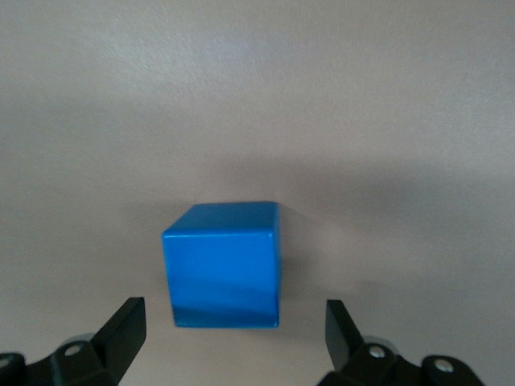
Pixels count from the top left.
1. Describe the move, relative to the hand, that would put the fingertips at the bright-blue cube at <225, 265>. Report lengths in millimetres. Digits only. Use signs: + is right and down and forward.
(-4, -32, -26)
